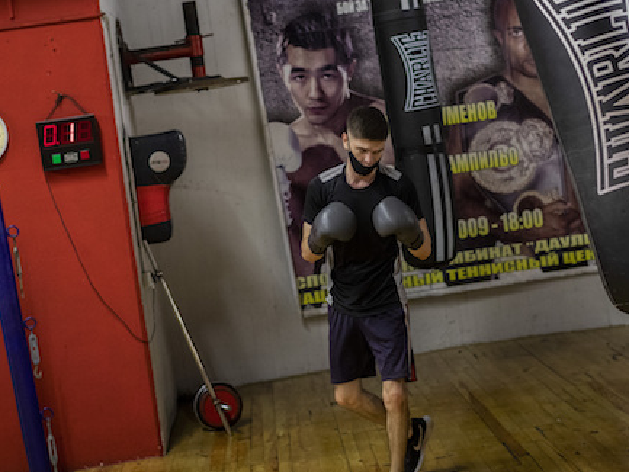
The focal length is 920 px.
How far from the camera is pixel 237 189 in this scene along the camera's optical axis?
6.09 meters

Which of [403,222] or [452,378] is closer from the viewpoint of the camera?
[403,222]

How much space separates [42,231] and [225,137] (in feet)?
5.75

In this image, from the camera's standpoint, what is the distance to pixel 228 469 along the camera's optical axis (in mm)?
4374

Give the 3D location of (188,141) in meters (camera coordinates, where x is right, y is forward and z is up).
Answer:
(-0.83, 6.08, 0.62)

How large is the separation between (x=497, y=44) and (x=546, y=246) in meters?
1.39

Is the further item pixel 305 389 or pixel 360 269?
pixel 305 389

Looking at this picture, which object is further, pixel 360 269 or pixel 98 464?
pixel 98 464

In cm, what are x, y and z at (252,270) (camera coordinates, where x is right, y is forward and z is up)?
(-41, 614, -23)

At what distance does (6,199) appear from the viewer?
15.2 ft

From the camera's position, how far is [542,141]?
6.08m

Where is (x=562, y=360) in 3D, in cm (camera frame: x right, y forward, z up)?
(153, 557, -77)

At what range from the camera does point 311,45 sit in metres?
5.93

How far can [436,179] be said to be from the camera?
400 cm

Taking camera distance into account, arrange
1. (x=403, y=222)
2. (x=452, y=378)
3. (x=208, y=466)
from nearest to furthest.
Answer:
(x=403, y=222) < (x=208, y=466) < (x=452, y=378)

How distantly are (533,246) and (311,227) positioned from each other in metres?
2.91

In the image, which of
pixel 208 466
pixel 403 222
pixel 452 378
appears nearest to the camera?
pixel 403 222

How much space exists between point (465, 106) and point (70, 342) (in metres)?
2.96

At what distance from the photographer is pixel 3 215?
14.6 feet

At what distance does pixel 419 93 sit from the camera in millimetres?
3916

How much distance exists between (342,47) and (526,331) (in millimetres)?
2318

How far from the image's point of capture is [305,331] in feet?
20.3

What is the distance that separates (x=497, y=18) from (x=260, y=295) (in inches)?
95.3
